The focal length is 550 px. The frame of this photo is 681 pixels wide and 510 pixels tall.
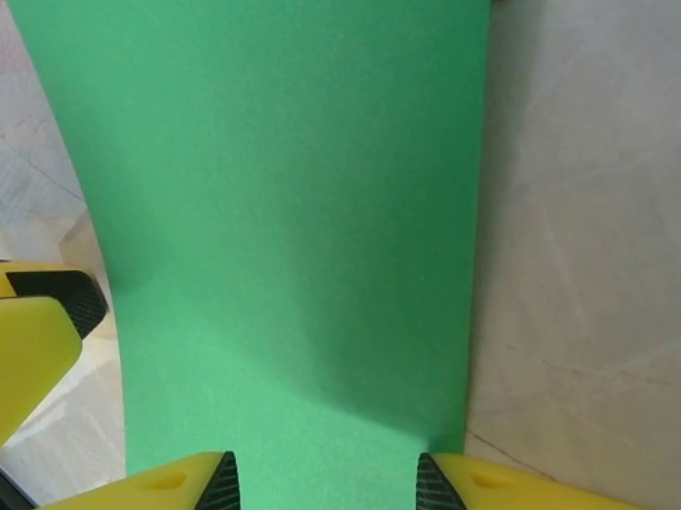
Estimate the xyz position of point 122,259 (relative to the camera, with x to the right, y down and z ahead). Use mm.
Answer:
(-53, 1, 132)

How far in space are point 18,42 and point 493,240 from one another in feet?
0.407

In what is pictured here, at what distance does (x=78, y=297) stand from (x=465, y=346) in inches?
4.56

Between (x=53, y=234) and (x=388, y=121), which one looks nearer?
(x=388, y=121)

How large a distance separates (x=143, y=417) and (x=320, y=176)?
0.353 ft

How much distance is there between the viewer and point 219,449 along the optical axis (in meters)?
0.133

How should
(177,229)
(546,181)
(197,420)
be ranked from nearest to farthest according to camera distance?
(546,181) → (177,229) → (197,420)

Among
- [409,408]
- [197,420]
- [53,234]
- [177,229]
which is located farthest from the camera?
[53,234]

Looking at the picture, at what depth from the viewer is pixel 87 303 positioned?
150 millimetres

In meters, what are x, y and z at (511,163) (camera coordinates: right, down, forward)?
(0.020, -0.011, 0.065)

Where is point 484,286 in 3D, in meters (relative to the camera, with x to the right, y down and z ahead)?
(0.019, 0.004, 0.073)

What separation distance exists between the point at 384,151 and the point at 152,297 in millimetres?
78

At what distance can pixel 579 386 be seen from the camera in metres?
0.069

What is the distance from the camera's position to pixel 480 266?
0.072 metres

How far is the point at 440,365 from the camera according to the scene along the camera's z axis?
0.266 feet

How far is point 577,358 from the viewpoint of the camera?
0.068 metres

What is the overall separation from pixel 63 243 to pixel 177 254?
0.062 m

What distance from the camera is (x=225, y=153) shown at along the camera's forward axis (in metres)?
0.094

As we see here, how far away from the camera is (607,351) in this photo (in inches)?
2.57

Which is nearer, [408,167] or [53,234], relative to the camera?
[408,167]

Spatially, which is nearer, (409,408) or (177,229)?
(409,408)

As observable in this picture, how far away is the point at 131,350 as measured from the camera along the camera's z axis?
0.474 ft
